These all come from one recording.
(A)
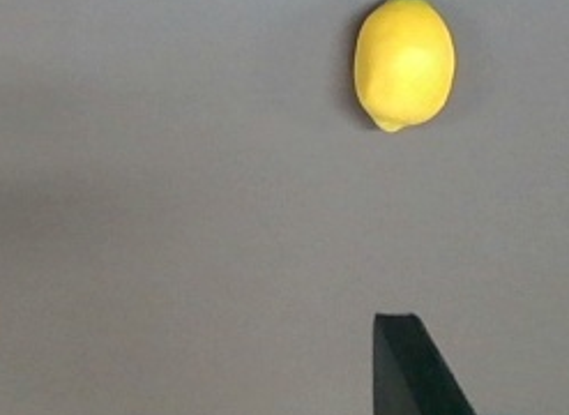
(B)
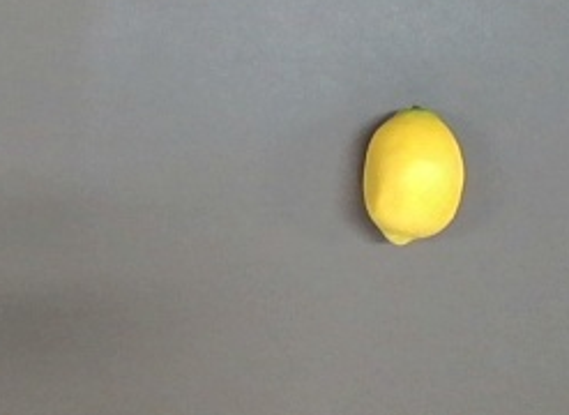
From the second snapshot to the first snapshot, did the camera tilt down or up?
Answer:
Down
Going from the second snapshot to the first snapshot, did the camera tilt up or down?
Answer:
Down
